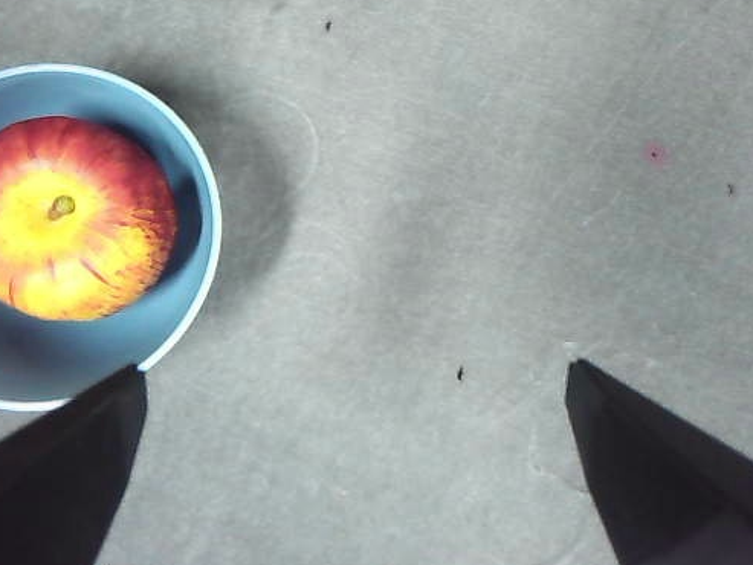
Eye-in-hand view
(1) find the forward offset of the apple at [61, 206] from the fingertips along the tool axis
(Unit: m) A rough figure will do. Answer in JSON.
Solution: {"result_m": 0.11}
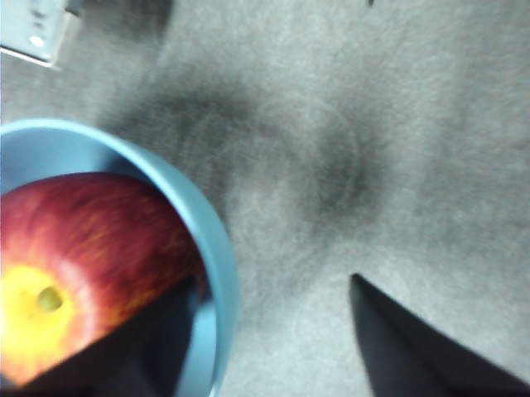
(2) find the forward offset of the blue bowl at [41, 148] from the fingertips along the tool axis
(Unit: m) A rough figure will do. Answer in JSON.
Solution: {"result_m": 0.02}
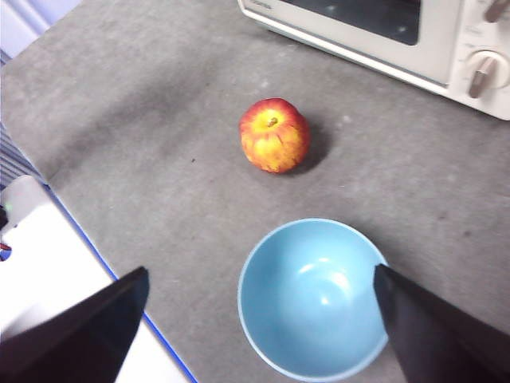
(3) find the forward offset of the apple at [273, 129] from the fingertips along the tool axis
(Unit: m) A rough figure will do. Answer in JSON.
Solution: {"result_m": 0.25}
